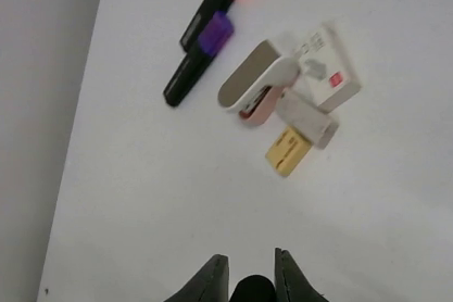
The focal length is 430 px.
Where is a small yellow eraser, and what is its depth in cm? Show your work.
Position in the image: (290, 148)
Edges: (274, 167), (300, 136)
Size in the image = sqrt((300 - 274)^2 + (167 - 136)^2) = 40 px
True size: about 3.0 cm
Depth = focal length * true size / size in the image = 430 * 3.0 / 40 = 32.2 cm
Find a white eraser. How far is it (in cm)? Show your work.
Position in the image: (328, 74)
Edges: (304, 78), (348, 57)
Size in the image = sqrt((348 - 304)^2 + (78 - 57)^2) = 49 px
True size: about 3.3 cm
Depth = focal length * true size / size in the image = 430 * 3.3 / 49 = 29.0 cm
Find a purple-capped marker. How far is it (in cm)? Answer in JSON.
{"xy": [217, 30], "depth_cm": 37.7}
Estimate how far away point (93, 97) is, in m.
0.573
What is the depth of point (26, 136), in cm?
62.4
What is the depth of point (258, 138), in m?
0.355
